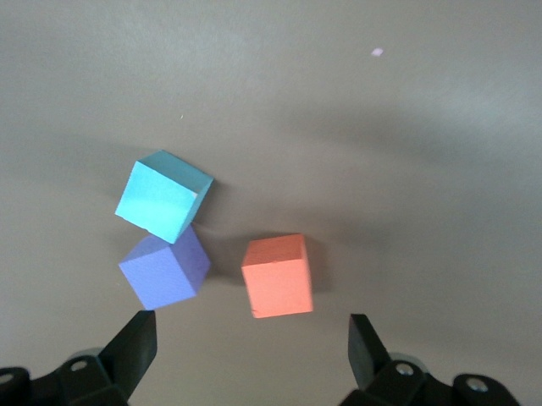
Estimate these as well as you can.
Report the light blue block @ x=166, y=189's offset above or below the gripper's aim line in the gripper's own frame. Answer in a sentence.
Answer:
Seen from the wrist camera, the light blue block @ x=166, y=189 sits off the gripper axis vertically, at 66 mm up.
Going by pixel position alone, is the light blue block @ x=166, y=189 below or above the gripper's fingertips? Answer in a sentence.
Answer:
The light blue block @ x=166, y=189 appears above the gripper's fingertips in the frame.
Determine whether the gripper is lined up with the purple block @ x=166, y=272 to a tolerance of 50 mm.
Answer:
No.
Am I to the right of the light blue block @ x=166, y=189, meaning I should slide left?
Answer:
Yes.
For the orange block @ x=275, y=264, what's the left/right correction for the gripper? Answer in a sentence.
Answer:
Lining my fingers up with the orange block @ x=275, y=264 takes a sideways move of 12 mm right.
